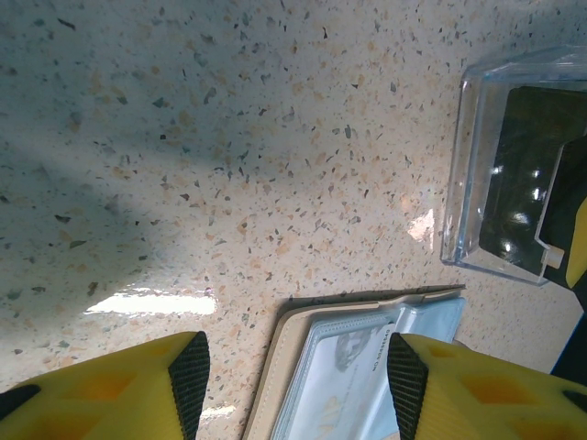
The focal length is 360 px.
Compare pixel (36, 332) with pixel (534, 110): which one is closer to the camera? Answer: pixel (36, 332)
What's the camera depth reading for pixel (486, 35) (centimeters)? Number only. Answer: 15.8
Pixel (362, 220) to pixel (426, 411), how far (centimeters)? Number only. Answer: 9.4
